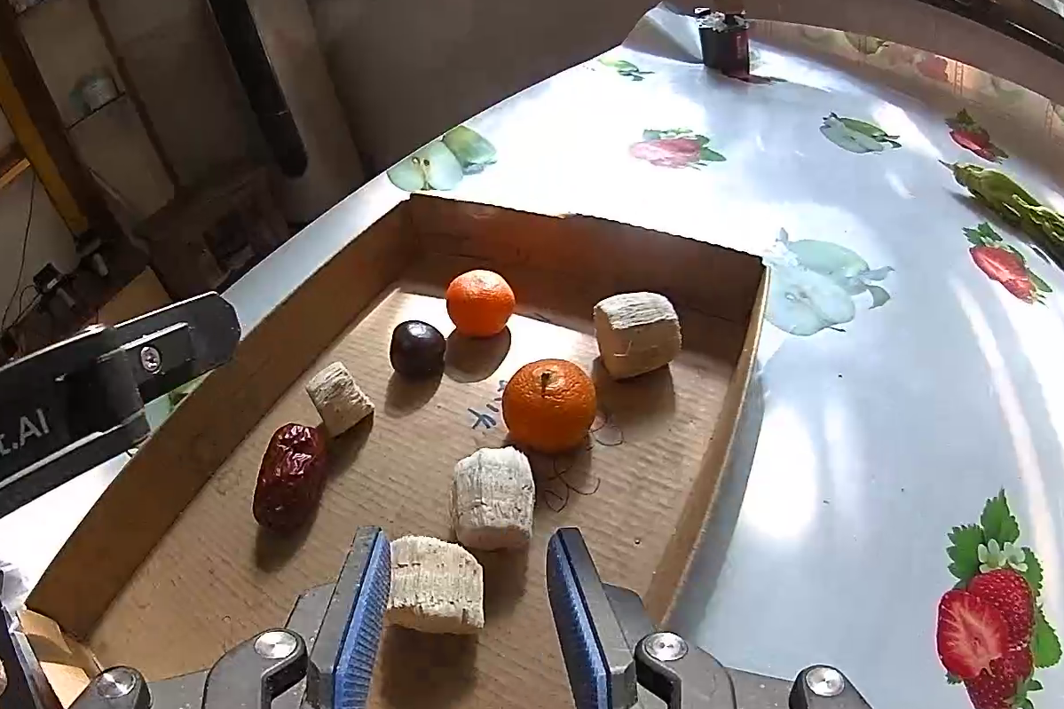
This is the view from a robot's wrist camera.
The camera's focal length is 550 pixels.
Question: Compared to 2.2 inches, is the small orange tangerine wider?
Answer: no

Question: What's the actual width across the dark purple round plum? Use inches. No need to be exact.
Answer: 1

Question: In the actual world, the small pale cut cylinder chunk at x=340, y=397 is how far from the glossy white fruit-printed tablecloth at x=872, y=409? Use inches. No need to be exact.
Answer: 9

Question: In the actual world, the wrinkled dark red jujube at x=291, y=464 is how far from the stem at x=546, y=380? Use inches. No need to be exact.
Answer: 4

